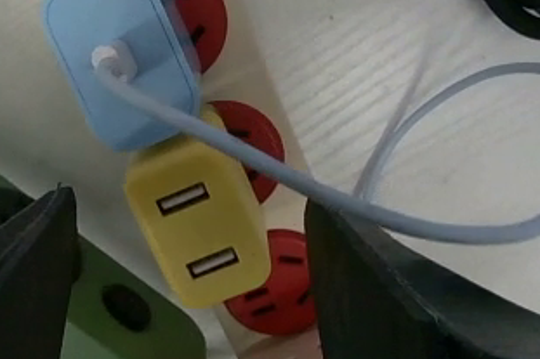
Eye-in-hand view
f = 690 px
If a scanner read this picture from top to bottom, which of the yellow charger at pixel (191, 228) or the blue charger at pixel (99, 11) would get scanned last?
[A] the yellow charger [B] the blue charger
A
After mirroring the image left-to-right, would the blue charger at pixel (99, 11) sit to the right or left of the yellow charger at pixel (191, 228)?
[A] left [B] right
B
